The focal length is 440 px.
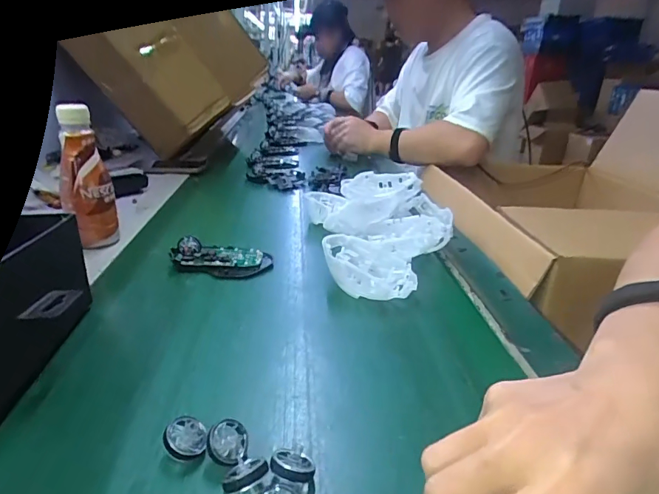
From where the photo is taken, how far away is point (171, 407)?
313mm

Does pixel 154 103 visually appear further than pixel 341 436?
Yes

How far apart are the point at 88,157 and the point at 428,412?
496 mm

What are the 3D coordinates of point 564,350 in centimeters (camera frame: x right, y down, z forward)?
(21.0, 9.2, 39.3)

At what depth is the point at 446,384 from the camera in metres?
0.35

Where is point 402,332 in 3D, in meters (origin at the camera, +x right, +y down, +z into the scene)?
(0.068, 0.080, 0.411)

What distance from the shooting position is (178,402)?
31.7cm

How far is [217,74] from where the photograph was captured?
3.574 feet

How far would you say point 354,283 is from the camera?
46.6cm

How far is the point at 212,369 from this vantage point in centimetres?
35.1

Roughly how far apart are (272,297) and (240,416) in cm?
16.6

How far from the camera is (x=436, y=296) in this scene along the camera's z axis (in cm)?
48.0

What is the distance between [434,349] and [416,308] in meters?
0.06

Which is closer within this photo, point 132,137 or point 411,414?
point 411,414

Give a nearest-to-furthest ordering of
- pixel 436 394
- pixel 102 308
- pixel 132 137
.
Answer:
pixel 436 394, pixel 102 308, pixel 132 137

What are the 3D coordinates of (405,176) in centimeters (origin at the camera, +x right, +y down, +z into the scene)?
(10.8, -10.1, 62.9)

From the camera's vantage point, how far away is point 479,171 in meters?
0.97

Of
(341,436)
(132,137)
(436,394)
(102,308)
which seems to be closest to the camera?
(341,436)

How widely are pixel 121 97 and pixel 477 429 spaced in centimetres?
113.4

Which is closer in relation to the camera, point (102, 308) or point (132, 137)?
point (102, 308)

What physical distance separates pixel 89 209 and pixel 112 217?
3.0 centimetres

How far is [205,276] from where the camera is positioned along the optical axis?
498mm

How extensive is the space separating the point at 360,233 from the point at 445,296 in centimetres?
14.9
